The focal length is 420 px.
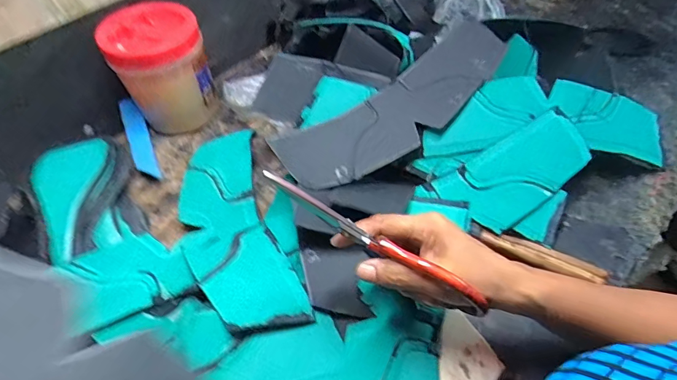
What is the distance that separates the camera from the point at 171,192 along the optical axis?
544 millimetres

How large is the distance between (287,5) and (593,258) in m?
0.592

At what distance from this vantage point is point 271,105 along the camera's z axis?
50.7 cm

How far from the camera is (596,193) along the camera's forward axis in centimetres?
50.0

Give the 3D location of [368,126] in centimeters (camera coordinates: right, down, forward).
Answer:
(3.5, -7.5, 49.3)

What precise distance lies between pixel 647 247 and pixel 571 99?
18.6 cm

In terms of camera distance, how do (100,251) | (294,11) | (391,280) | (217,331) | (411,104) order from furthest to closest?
(294,11), (411,104), (100,251), (217,331), (391,280)

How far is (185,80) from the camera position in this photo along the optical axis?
56.1cm

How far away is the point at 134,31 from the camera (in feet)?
1.785

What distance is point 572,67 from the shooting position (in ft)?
2.158

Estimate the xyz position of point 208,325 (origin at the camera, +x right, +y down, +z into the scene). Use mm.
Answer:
(-111, 116, 354)

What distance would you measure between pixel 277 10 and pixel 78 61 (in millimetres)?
315

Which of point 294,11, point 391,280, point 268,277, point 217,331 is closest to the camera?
point 391,280

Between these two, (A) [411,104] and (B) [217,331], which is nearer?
(B) [217,331]

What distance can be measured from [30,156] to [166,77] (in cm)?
22.7

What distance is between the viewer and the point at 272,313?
35.7 cm

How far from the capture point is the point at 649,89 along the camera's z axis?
0.607 metres

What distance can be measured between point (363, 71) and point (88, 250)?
372 millimetres

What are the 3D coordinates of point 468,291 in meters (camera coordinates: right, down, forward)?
(0.091, 0.071, 0.290)

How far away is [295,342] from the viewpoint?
0.362 m

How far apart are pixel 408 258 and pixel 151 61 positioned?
40.3cm

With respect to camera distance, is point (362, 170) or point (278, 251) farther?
point (362, 170)

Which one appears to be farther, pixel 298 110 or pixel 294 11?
pixel 294 11
